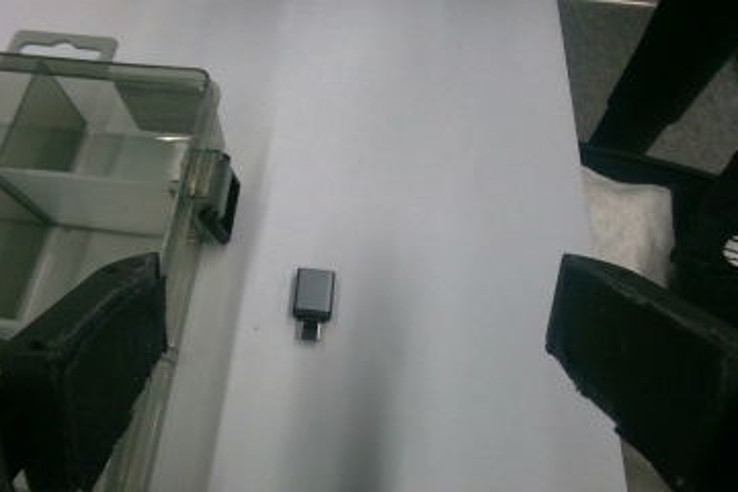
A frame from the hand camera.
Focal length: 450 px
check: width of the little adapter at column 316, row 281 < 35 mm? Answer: yes
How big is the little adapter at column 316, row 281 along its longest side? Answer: 27 mm
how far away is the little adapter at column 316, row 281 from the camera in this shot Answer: 167 mm
